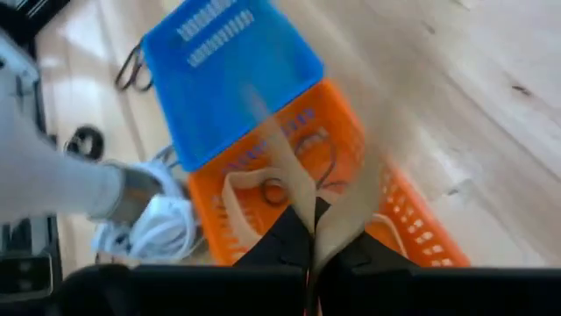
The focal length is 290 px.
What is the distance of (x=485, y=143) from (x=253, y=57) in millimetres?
200

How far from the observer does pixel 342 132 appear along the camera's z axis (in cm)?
19.6

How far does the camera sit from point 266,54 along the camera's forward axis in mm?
264

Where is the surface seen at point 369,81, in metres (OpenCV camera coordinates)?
(0.069, -0.062, 0.222)

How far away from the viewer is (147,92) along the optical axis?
12.78 inches

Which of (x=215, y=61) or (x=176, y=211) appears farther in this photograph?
(x=215, y=61)

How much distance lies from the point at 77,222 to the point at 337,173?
289 mm

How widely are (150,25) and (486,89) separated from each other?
0.371m

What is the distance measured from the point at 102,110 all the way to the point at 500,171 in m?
0.404

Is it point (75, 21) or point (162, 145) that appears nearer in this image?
point (162, 145)

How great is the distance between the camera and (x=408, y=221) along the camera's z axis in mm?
157

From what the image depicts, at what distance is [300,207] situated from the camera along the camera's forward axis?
9.4 cm

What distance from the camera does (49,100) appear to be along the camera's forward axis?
407 mm

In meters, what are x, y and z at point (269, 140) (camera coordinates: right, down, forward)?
(-0.008, -0.013, 0.194)

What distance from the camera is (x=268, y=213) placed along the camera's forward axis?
22.0 centimetres

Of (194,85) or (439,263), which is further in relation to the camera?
(194,85)

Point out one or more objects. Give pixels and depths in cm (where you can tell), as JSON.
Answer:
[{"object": "rubber band", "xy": [337, 197]}, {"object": "orange basket", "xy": [395, 219], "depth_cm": 17.6}]

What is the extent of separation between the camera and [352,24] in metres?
0.242
